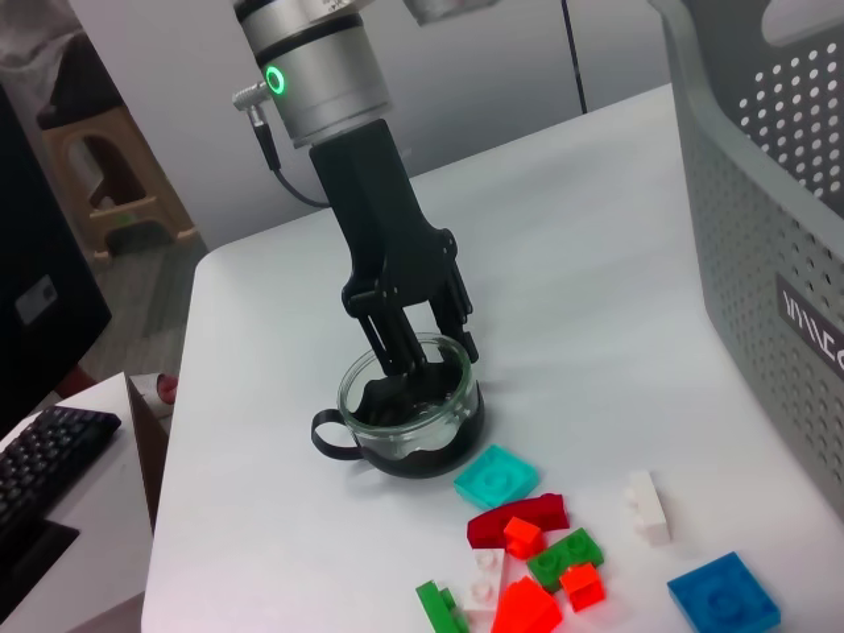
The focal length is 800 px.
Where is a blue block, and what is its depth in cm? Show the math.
Location: (496, 480)
Opposite edges: (474, 504), (519, 459)
Apparent size = √((519 - 474)² + (504 - 459)²) = 64 px
True size ≈ 3.3 cm
Depth = focal length · true size / apparent size = 800 · 3.3 / 64 = 41.2 cm
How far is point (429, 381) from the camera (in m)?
0.44
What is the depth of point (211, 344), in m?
0.60
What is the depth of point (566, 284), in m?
0.52
